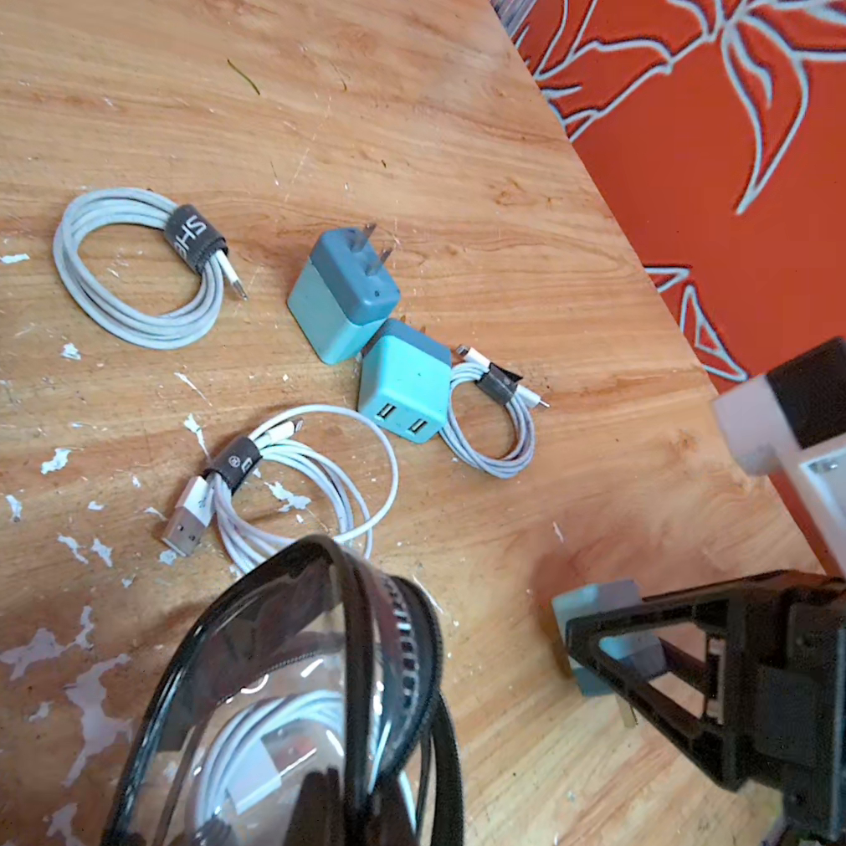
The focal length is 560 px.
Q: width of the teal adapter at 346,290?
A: Around 5.0 centimetres
